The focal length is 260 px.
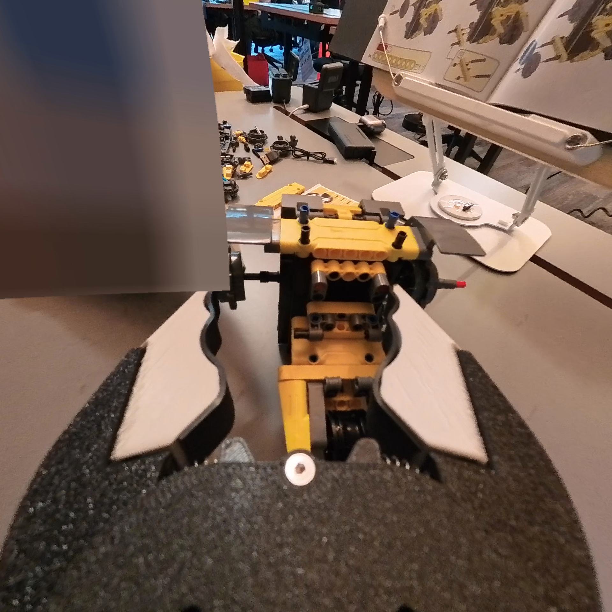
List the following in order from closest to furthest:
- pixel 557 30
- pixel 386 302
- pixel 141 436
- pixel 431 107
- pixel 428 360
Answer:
pixel 141 436 → pixel 428 360 → pixel 386 302 → pixel 557 30 → pixel 431 107

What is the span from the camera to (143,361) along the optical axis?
8.2 cm

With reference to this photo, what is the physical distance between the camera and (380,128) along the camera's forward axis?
0.567 meters

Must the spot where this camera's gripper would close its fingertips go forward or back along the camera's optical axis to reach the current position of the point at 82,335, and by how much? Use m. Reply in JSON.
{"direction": "forward", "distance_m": 0.069}

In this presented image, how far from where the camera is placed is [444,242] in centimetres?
13.1

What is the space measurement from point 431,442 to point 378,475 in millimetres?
18

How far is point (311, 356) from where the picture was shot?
14.3cm

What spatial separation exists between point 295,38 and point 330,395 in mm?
4307

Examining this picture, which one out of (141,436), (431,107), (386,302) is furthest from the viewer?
(431,107)

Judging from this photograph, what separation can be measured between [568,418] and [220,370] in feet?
0.911

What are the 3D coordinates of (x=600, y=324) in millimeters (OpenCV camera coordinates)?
(310, 20, 271)

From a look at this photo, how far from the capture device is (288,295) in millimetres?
156

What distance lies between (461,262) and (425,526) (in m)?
0.338

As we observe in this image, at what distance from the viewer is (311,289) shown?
0.133 meters

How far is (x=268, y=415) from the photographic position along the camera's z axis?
0.192 m

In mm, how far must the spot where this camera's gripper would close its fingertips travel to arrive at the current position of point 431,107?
273

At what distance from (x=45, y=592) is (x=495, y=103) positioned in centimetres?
37.0

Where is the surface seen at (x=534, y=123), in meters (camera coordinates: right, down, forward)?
(0.186, -0.148, 0.209)

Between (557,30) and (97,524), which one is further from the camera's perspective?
(557,30)

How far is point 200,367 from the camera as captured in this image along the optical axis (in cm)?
8.0

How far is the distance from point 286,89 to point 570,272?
27.87 inches

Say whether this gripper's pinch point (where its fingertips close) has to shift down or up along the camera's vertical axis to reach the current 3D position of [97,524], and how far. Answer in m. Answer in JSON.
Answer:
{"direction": "down", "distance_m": 0.055}

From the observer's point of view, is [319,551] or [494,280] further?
[494,280]

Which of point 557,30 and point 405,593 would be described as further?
point 557,30

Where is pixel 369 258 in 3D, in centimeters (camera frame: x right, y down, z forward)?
(3.3, -2.4, 13.3)

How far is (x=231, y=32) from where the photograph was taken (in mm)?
3216

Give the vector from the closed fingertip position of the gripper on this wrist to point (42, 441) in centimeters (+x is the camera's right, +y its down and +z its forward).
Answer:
(-17.6, 10.5, 1.9)
